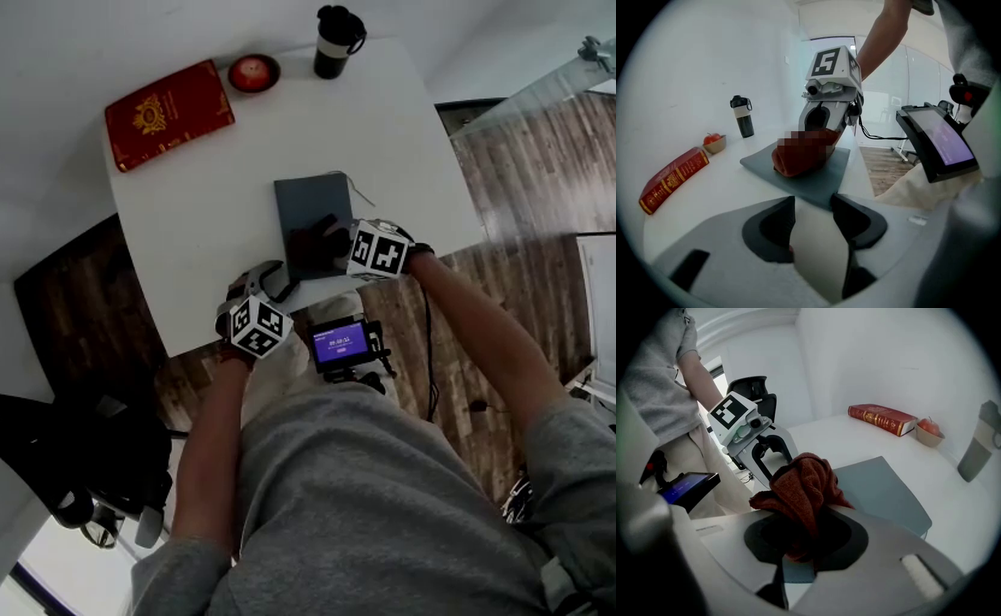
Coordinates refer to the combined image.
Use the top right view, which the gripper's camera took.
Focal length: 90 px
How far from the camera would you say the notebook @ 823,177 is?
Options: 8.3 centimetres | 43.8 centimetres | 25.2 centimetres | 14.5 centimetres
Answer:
14.5 centimetres
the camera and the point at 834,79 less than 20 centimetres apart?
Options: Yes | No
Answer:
Yes
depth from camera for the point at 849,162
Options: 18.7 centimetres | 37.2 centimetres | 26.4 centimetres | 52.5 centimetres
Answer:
18.7 centimetres
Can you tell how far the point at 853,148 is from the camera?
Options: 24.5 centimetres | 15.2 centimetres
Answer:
24.5 centimetres
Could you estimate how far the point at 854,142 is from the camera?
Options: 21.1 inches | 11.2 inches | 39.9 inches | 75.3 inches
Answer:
11.2 inches
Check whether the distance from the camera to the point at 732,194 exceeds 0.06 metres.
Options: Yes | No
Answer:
Yes
